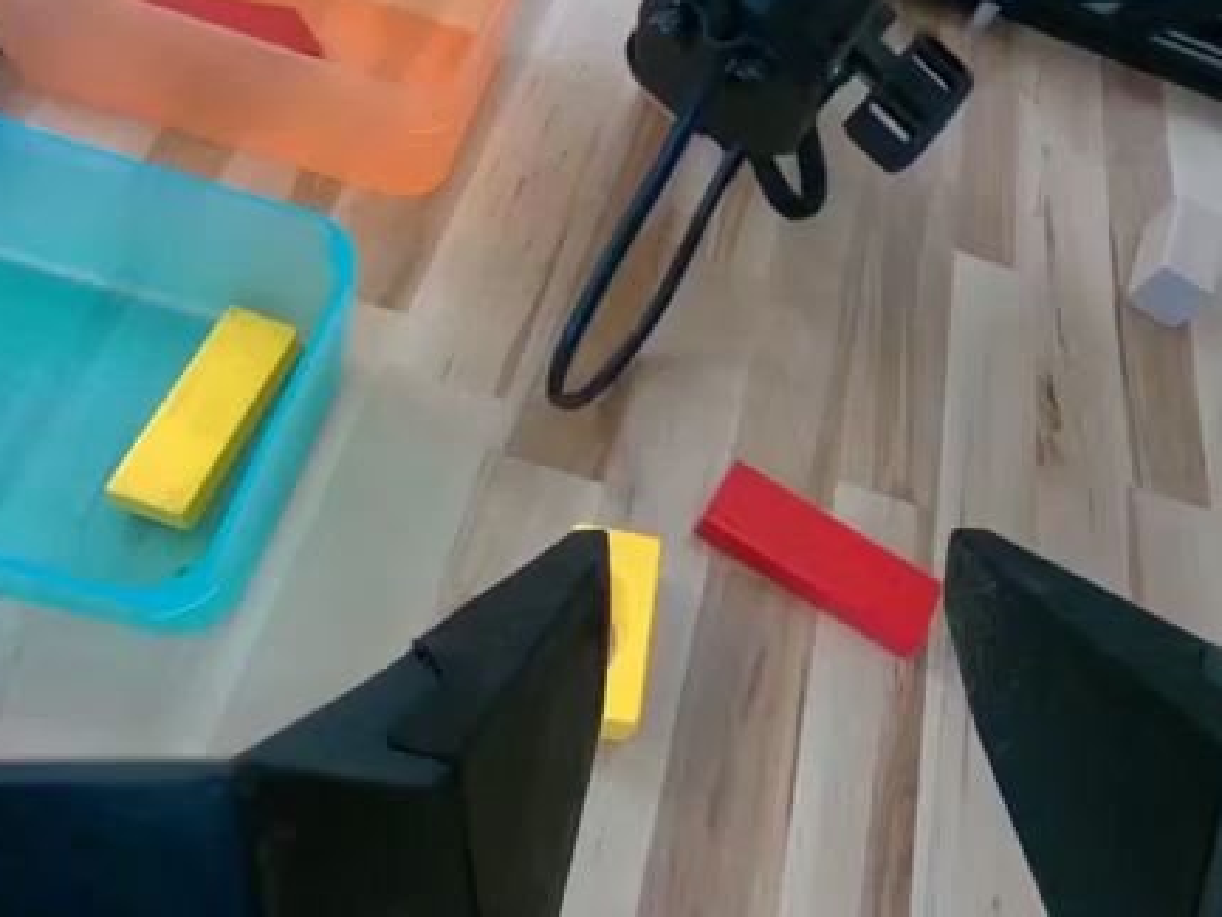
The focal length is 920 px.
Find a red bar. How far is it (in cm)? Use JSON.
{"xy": [763, 523], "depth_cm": 32.9}
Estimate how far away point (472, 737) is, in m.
0.061
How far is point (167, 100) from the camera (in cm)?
34.1
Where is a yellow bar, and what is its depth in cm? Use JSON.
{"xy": [173, 469], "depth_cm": 28.0}
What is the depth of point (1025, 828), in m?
0.087
